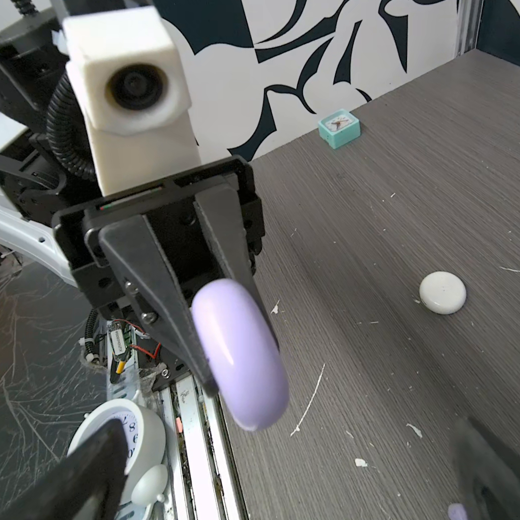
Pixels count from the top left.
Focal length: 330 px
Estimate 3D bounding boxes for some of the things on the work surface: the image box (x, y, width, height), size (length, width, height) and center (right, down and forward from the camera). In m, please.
- white round soap: [419, 271, 48, 44], [0.045, 0.045, 0.019], [0.211, 0.038, 0.374] m

